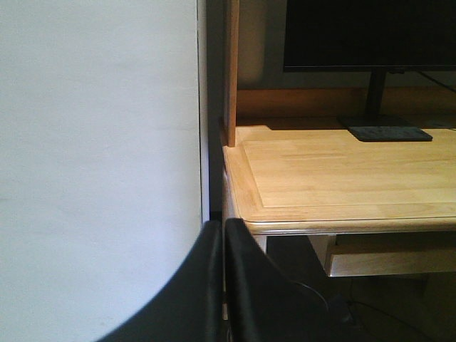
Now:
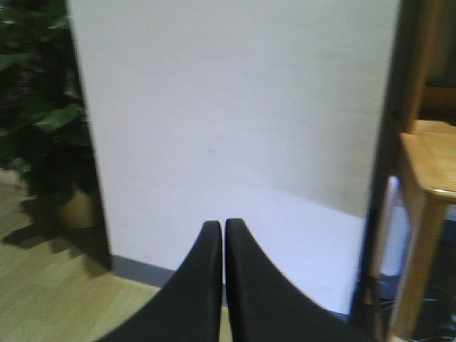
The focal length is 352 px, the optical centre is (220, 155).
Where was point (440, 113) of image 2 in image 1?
[264, 119]
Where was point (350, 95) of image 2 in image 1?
[163, 110]
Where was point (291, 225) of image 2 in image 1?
[125, 267]
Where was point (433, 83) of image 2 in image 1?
[254, 89]
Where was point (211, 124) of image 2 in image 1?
out of view
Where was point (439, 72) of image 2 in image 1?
[258, 77]
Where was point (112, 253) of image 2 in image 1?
out of view
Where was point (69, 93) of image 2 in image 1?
out of view
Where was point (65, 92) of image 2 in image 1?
out of view
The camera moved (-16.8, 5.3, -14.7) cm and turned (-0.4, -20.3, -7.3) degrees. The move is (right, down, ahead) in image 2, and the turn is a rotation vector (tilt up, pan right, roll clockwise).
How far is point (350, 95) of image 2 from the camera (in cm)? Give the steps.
Match in image 1: (163, 110)
Lens distortion: small
Corrected for the turn = (163, 110) rotated by (0.4, 20.3, 7.3) degrees = (295, 108)
Shift in x = 295 − 350 = -55 px
Pixels from centre = 295 − 220 = 75 px
Depth = (focal length × move right − pixels from centre × move ahead) / shift = (352 × (-16.8) − 75 × (-14.7)) / (-55) = (-5913.6 − (-1102.5)) / (-55) = -4811.1 / (-55) = 87.5 cm
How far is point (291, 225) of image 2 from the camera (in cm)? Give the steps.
Match in image 1: (125, 267)
Lens distortion: small
Corrected for the turn = (125, 267) rotated by (0.4, 20.3, 7.3) degrees = (239, 256)
Shift in x = 239 − 291 = -52 px
Pixels from centre = 239 − 220 = 19 px
Depth = (focal length × move right − pixels from centre × move ahead) / shift = (352 × (-16.8) − 19 × (-14.7)) / (-52) = (-5913.6 − (-279.3)) / (-52) = -5634.3 / (-52) = 108.4 cm
